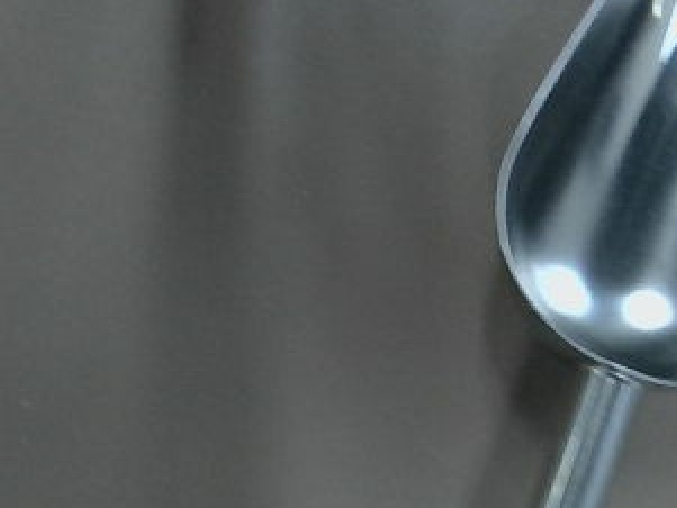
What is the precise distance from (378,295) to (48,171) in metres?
0.113

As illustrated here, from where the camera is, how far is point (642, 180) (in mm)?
307

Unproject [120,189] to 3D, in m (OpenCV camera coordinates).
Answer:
(-0.070, -0.020, 0.334)

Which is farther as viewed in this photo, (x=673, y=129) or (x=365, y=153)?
(x=365, y=153)

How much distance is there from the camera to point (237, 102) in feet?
1.105

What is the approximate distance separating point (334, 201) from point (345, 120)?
0.026m

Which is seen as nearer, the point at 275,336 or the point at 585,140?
the point at 585,140

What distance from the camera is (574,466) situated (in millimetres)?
273

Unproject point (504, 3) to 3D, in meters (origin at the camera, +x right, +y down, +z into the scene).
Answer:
(0.053, -0.080, 0.338)

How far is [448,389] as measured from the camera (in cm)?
32.4

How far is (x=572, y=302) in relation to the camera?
298 millimetres

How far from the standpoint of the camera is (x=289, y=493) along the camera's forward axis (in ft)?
1.056

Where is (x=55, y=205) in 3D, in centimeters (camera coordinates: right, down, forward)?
(-9.0, -1.5, 33.4)

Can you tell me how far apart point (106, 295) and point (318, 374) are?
0.072m

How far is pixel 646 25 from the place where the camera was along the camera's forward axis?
1.026 feet

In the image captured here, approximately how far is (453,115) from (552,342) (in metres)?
0.087

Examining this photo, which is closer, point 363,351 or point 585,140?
point 585,140

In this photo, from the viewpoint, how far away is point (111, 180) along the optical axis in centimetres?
33.5

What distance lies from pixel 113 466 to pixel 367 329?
0.091m

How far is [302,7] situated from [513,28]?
6.8 centimetres

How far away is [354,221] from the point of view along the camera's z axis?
1.087 feet
